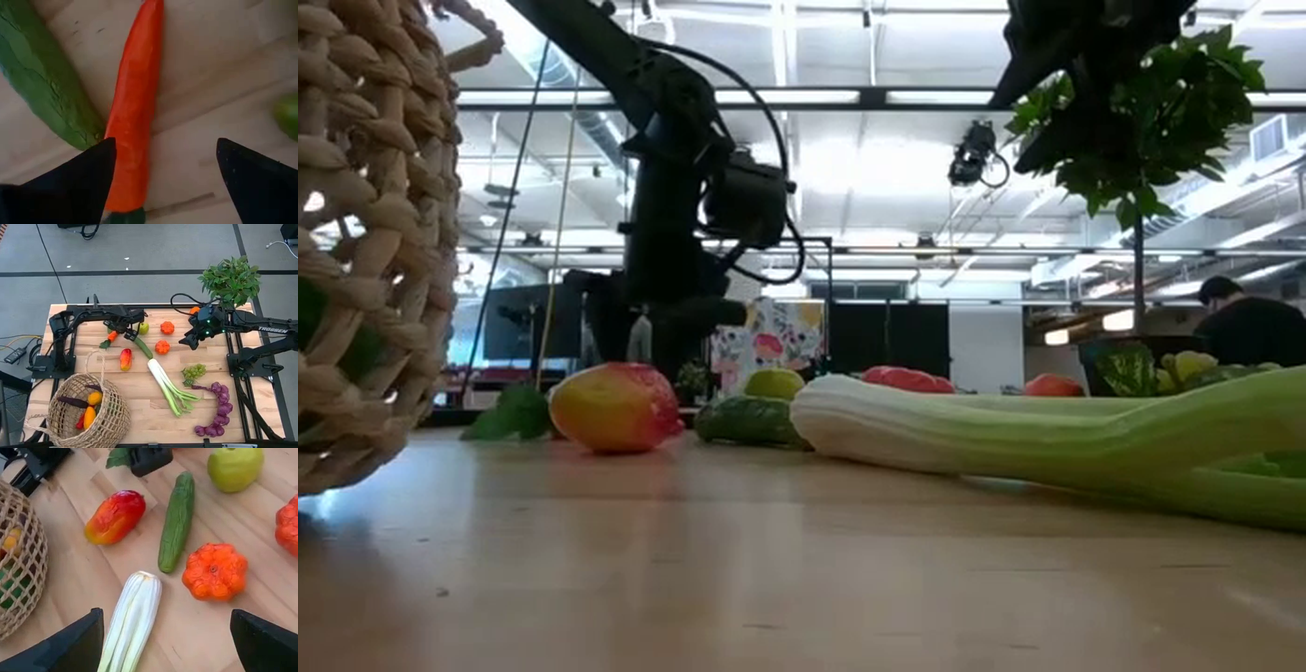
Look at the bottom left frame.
The approach depth from the fingertips to the dark green cucumber at (177, 519) is about 26cm.
Seen from the camera, the yellow-green pear at (234, 465) lies at a depth of 30cm.
Relative to my fingers, the dark green cucumber at (177, 519) is on my right.
Lining my fingers up with the yellow-green pear at (234, 465) takes a sideways move of 10cm to the right.
